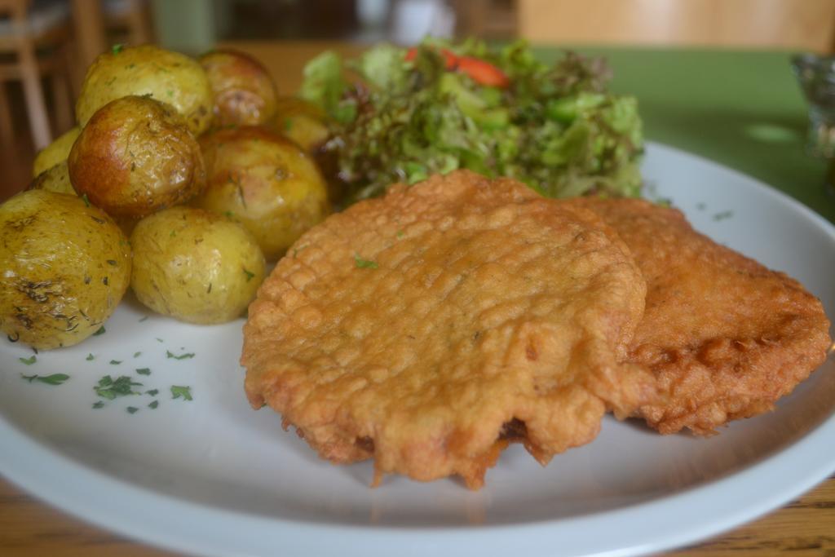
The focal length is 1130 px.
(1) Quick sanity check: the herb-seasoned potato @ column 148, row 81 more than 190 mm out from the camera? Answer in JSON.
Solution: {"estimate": true}
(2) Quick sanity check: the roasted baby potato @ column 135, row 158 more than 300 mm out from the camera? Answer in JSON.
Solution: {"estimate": true}
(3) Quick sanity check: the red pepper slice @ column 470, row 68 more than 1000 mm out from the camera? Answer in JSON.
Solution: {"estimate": false}
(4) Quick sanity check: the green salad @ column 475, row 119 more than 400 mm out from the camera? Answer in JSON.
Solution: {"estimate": true}
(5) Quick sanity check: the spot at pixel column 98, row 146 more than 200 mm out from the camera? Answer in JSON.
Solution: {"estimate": true}
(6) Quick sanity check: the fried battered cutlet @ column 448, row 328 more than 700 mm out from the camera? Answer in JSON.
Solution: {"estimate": false}
